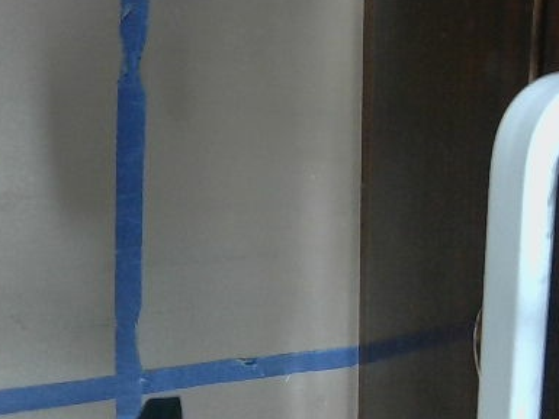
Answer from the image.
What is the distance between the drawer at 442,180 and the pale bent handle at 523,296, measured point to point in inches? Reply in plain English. My estimate is 3.8 inches.
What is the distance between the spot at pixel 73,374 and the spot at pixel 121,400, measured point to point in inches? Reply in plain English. My estimate is 0.9 inches.
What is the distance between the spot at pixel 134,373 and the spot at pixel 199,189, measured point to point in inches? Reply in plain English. My estimate is 3.1 inches.
